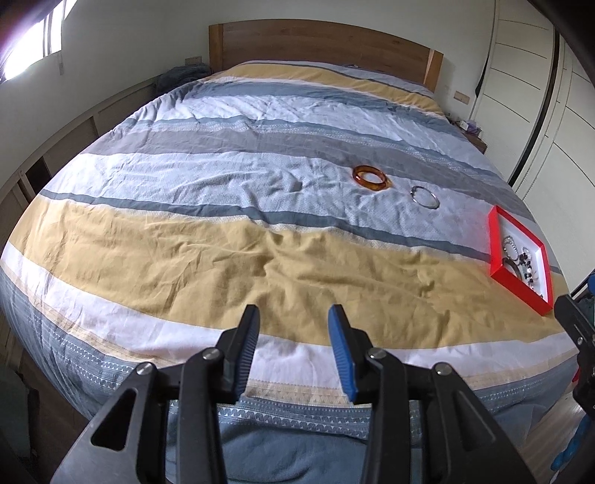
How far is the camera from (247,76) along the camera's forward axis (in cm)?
108.5

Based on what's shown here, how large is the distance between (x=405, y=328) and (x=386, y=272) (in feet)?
0.276

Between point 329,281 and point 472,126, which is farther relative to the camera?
point 472,126

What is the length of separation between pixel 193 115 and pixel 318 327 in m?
0.790

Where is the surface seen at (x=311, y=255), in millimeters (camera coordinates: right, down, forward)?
(22, 7, 296)

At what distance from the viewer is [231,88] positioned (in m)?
0.945

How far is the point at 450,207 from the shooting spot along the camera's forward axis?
1.331ft

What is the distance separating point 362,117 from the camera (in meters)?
0.735

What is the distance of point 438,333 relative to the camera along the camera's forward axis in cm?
24.2

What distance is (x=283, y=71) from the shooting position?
109.6 cm

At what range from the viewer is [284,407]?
18.4 centimetres

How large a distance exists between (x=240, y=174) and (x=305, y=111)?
1.613 feet

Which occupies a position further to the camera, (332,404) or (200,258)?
(200,258)

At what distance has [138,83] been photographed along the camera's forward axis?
1.087 meters

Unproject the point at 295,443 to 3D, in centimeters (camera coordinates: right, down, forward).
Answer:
(0.1, 17.1, 14.9)

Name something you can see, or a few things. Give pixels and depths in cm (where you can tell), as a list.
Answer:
- thin silver bangle (424, 196)
- amber bangle (372, 178)
- striped bedspread (223, 231): 32.1 cm

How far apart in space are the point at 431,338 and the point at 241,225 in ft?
0.999

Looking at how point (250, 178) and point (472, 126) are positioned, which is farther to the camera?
point (472, 126)
